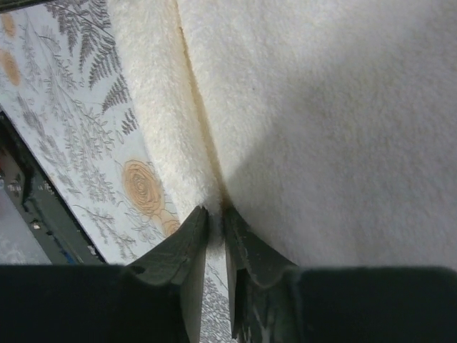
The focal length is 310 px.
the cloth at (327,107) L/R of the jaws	right
